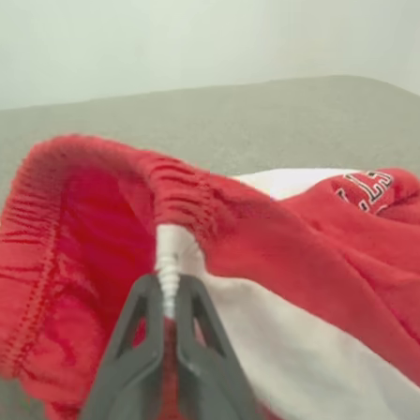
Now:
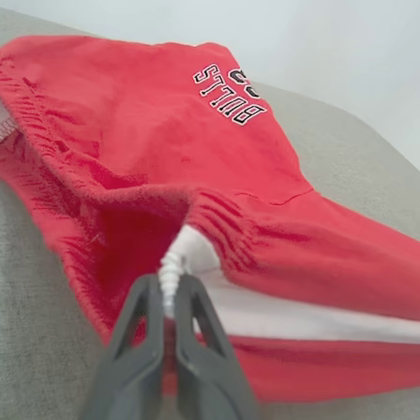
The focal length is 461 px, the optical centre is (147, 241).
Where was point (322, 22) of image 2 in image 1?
out of view
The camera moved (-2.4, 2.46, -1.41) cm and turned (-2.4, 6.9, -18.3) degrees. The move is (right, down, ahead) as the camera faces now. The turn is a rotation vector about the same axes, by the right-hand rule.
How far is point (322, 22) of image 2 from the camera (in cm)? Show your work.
Match in image 1: out of view, so can't triangulate
Depth ~ 77.5 cm
